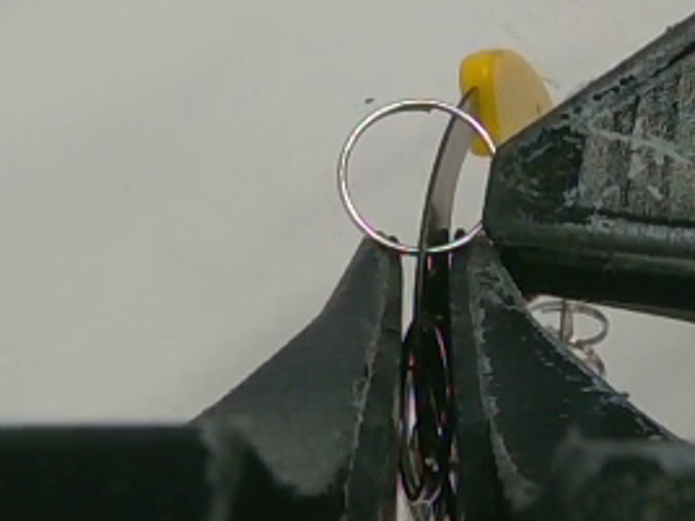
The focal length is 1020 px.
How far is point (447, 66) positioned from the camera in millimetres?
554

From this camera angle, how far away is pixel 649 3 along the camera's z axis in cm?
57.6

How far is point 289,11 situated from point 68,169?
0.515 feet

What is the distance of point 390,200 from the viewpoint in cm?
50.4

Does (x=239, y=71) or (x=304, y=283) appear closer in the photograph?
(x=304, y=283)

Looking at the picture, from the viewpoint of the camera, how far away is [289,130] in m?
0.533

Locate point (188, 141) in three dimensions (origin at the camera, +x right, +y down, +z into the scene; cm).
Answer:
(-8.2, -6.2, 53.2)

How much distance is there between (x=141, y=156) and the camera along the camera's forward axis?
1.730ft

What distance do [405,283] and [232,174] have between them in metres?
0.403

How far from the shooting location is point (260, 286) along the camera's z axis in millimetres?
479

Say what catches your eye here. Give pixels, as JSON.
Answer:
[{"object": "keyring", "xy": [343, 182]}]

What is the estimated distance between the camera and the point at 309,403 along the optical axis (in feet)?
0.287

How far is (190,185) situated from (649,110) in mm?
408

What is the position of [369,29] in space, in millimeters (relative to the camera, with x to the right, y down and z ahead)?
(13, -132, 573)

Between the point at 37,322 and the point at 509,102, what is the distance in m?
0.354

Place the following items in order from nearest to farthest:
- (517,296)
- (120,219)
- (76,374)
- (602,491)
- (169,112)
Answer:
(602,491) → (517,296) → (76,374) → (120,219) → (169,112)

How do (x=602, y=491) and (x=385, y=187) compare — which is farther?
(x=385, y=187)

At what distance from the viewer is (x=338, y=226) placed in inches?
19.54
